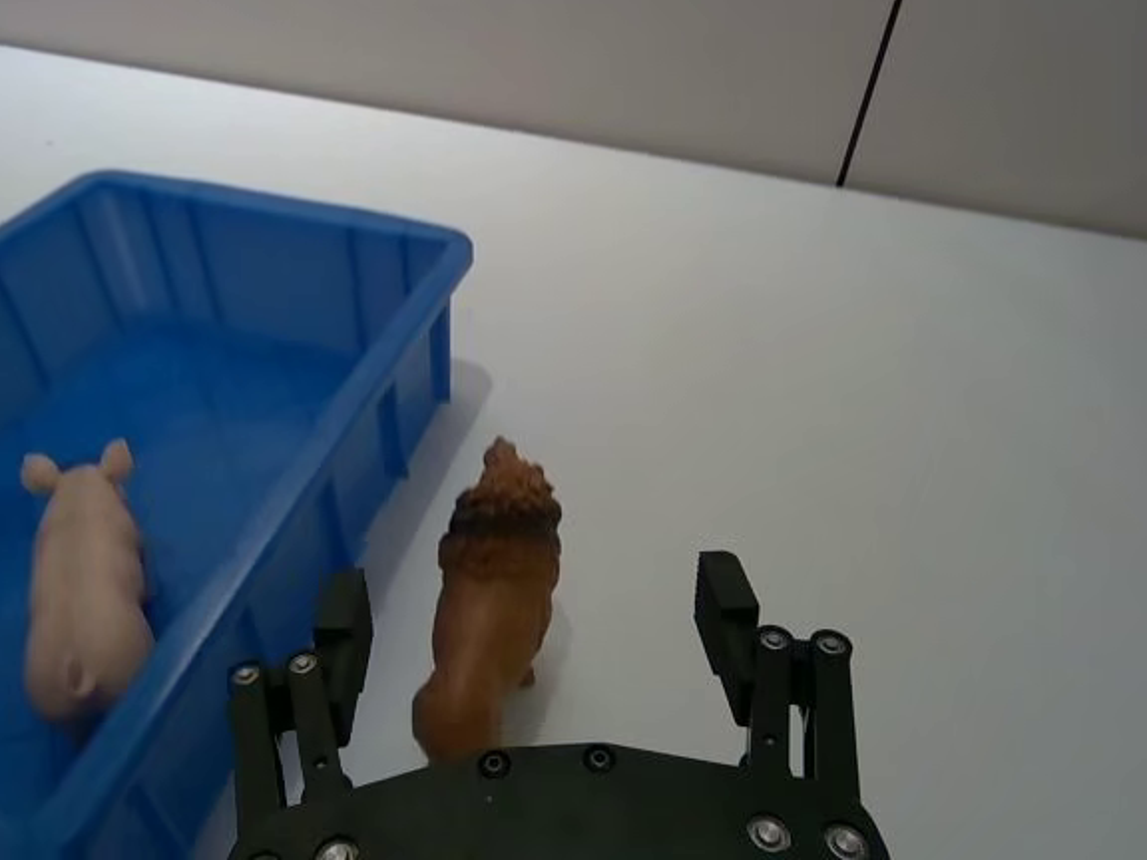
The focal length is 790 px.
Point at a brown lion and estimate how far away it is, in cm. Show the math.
Position in the image: (490, 584)
Edge pixels: (440, 595), (551, 613)
Apparent span = sqrt((551 - 440)^2 + (613 - 595)^2) = 112 px
True span ≈ 3.0 cm
Distance = focal length * true span / apparent span = 790 * 3.0 / 112 = 21.2 cm
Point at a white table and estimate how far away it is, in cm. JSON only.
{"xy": [835, 361], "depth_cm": 37.2}
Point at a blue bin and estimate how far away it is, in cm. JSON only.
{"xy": [399, 237], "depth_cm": 30.8}
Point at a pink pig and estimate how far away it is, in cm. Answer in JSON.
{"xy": [84, 584], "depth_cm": 20.2}
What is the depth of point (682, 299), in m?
0.407
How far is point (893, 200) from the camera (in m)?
0.486
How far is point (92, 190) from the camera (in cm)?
33.1
